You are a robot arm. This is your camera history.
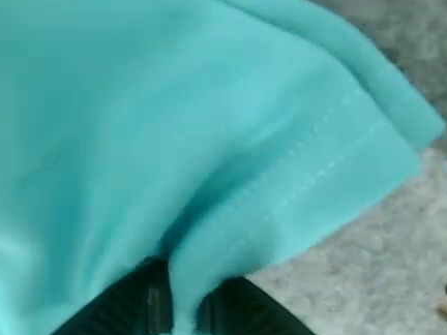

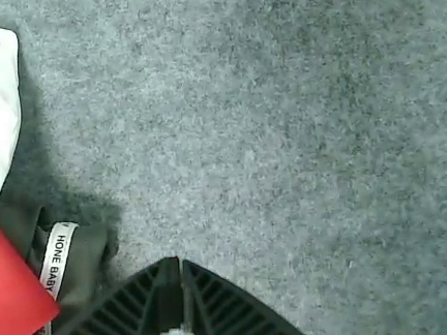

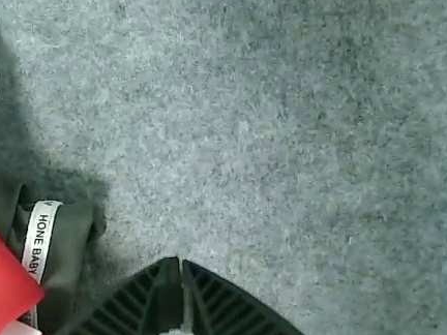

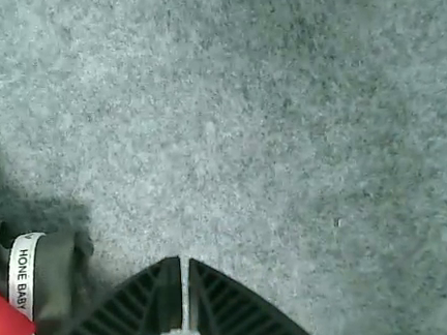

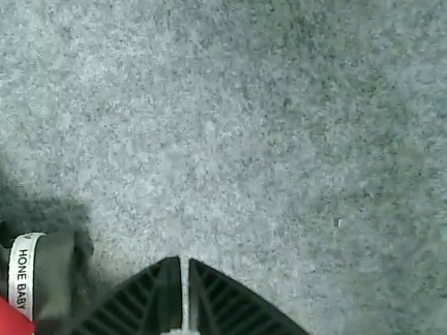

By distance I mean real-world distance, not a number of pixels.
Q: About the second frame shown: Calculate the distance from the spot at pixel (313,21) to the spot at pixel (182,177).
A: roughly 89 mm
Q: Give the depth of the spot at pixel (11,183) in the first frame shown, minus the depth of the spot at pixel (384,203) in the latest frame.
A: -107 mm
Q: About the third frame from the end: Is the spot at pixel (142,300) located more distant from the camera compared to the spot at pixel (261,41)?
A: no
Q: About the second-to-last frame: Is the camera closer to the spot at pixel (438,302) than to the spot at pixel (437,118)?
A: no
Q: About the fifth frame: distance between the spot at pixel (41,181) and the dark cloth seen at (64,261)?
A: roughly 41 mm
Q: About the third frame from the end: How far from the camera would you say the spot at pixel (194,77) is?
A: roughly 197 mm
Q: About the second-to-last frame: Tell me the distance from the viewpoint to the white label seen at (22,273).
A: roughly 179 mm
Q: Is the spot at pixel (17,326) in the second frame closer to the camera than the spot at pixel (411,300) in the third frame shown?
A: yes
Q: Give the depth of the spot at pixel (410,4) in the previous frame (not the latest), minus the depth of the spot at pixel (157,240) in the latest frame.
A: -35 mm
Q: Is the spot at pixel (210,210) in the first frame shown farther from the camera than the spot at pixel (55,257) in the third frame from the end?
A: no
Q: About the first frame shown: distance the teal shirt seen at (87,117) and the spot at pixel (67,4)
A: roughly 24 mm
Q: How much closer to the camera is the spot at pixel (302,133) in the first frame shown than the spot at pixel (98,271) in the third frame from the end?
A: 115 mm
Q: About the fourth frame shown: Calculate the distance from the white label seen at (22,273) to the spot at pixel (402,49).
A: roughly 173 mm
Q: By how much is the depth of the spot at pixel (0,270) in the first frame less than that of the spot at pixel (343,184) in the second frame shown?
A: 105 mm
